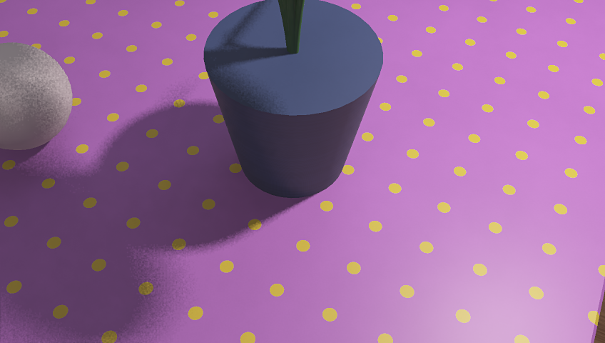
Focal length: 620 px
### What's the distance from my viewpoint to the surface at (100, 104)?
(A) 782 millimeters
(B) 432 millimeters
B

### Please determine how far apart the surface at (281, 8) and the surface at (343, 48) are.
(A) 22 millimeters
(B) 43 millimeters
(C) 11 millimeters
B

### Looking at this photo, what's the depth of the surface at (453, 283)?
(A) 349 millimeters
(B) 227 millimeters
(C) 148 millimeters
A

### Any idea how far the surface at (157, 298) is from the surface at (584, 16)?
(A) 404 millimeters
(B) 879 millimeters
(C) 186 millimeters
A

